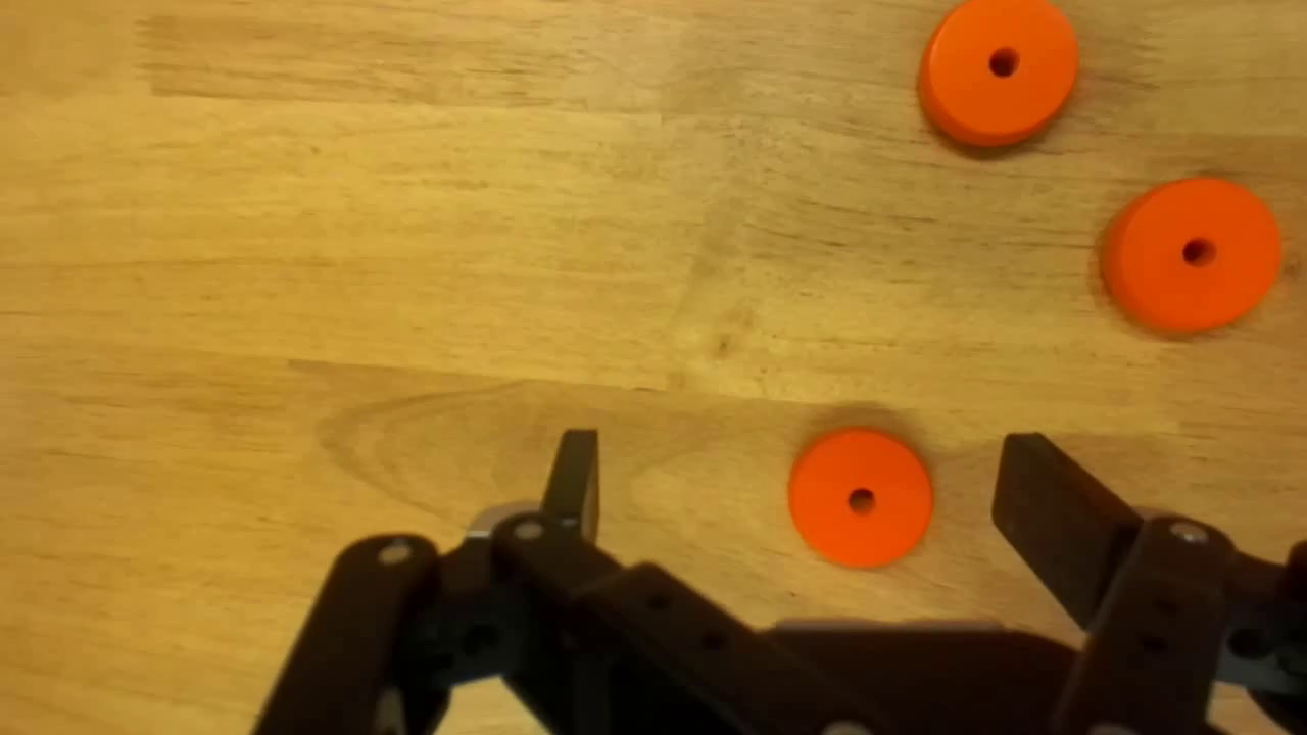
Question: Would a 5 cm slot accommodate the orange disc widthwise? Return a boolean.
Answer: true

